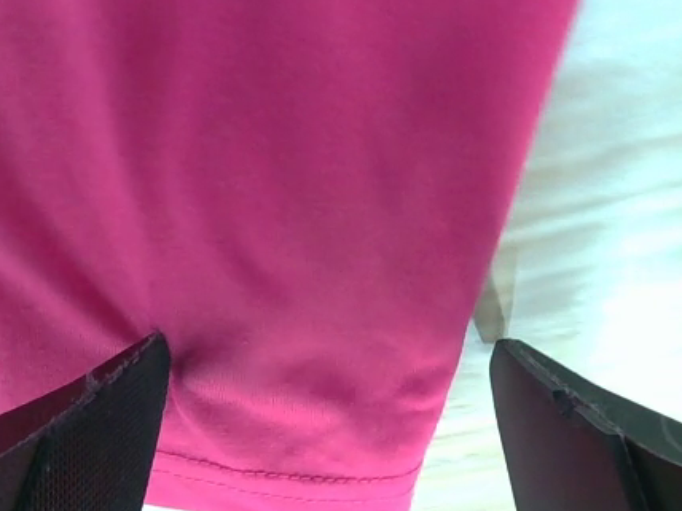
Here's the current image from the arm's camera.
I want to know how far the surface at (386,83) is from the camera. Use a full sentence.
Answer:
The surface at (386,83) has a depth from the camera of 11.0 centimeters.
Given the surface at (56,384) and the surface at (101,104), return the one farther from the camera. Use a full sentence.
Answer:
Between the surface at (56,384) and the surface at (101,104), the object deeper in the scene is the surface at (56,384).
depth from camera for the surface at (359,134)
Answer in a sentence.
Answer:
The camera's distance to the surface at (359,134) comes out to 11.6 centimeters.
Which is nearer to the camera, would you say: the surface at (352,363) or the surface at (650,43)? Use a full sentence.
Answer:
Out of the surface at (352,363) and the surface at (650,43), closest to the camera is the surface at (650,43).
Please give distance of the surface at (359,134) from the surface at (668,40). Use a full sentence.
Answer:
Taking depth into account, the surface at (359,134) and the surface at (668,40) are 5.6 centimeters apart.
